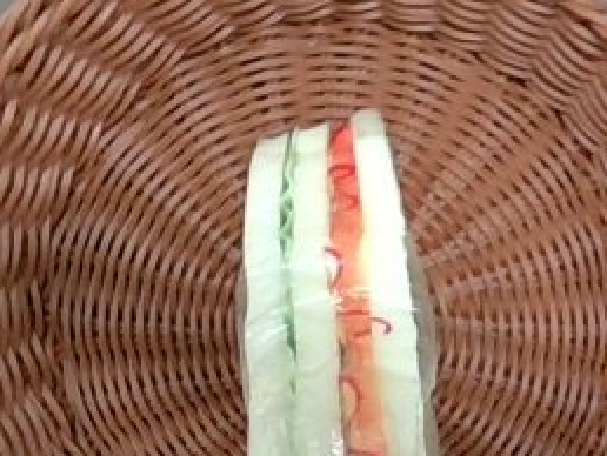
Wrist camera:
Input: What distance separates the surface at column 139, row 52 from the camera? Roughly is fine.
Output: About 0.33 m.
Input: depth from camera for the surface at column 417, row 292
Roughly is fine.
Output: About 0.28 m.
Input: Need depth of the surface at column 558, row 224 from the camera. Roughly is fine.
Output: About 0.32 m.
